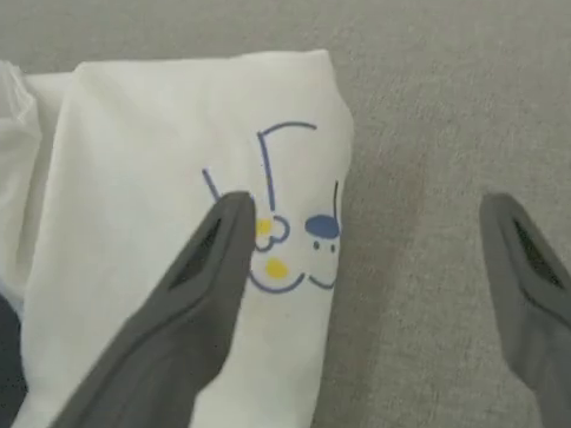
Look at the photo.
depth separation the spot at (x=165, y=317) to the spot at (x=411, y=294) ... 13.2 centimeters
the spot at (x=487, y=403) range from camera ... 18.9 centimeters
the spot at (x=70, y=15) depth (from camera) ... 43.7 centimeters
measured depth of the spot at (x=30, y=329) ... 20.0 centimeters
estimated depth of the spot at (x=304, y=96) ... 19.9 centimeters
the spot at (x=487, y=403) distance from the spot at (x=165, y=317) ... 14.0 centimeters
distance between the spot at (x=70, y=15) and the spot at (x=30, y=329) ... 30.9 centimeters
